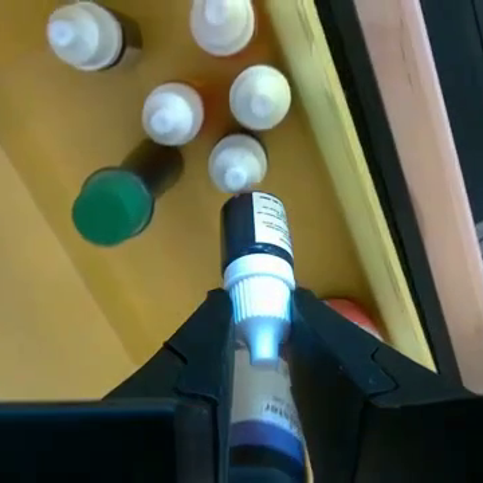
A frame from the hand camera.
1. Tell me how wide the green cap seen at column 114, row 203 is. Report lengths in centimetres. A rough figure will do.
Approximately 2 cm
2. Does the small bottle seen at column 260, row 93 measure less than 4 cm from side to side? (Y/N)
Y
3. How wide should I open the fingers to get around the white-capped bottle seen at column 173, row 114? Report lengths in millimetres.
Approximately 17 mm
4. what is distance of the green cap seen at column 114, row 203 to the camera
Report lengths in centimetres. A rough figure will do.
Approximately 11 cm
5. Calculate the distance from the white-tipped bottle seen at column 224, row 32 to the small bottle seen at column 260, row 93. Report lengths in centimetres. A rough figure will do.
Approximately 2 cm
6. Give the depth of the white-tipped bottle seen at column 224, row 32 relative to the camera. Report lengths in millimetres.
Approximately 111 mm
